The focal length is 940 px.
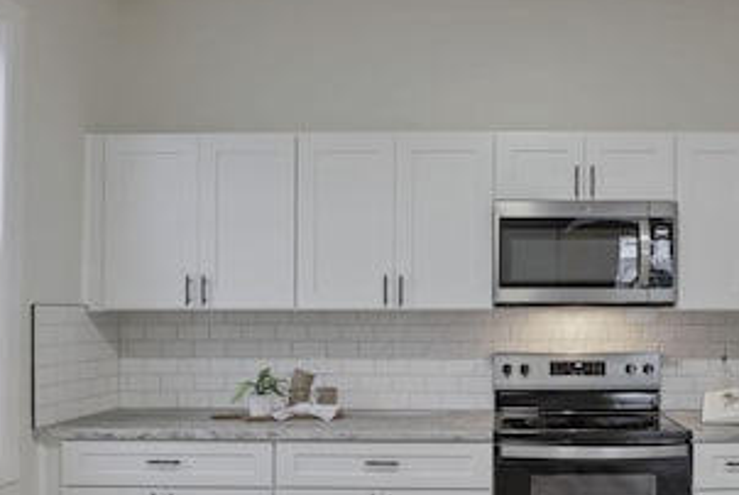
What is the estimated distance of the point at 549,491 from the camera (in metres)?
3.38

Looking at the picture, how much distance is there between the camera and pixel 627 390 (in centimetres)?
397

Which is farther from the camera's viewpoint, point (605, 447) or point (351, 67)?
point (351, 67)

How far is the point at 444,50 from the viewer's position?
4.23 m

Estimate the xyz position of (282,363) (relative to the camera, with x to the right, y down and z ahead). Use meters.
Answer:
(-0.37, 0.52, 4.25)

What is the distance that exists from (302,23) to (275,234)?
1.00 m

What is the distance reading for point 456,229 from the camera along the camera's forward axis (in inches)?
152

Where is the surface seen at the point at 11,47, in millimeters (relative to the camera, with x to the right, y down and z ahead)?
(-1209, -672, 3540)

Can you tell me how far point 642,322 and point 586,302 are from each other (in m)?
0.48

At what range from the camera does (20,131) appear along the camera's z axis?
3.60 m

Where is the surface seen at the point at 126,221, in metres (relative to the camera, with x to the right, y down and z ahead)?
(-0.98, -0.09, 4.07)

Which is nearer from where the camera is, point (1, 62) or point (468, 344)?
point (1, 62)

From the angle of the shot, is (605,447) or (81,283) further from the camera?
(81,283)

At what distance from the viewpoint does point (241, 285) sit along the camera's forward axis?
13.1 feet

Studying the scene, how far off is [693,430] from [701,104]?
1490mm

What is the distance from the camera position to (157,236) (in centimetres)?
405

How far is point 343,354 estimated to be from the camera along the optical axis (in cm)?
422

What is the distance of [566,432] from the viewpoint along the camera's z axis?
11.2 ft

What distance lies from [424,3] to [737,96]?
1.43 meters

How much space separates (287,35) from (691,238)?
197 cm

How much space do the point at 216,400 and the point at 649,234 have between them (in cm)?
203
